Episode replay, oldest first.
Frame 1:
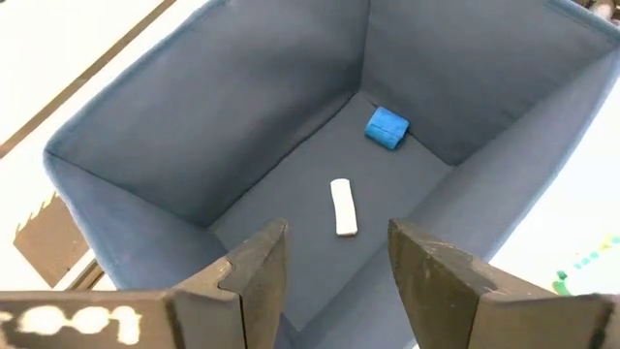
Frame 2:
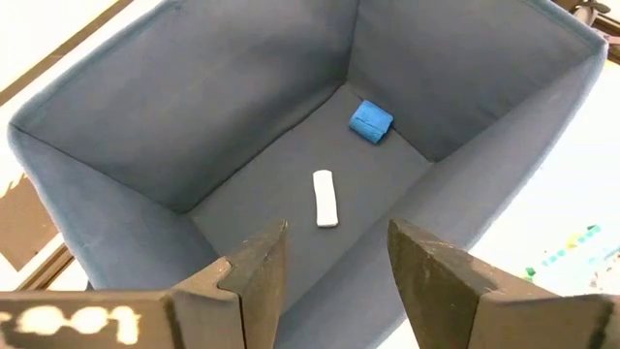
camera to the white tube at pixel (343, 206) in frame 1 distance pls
Roughly 445 mm.
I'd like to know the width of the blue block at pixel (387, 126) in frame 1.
Roughly 55 mm.
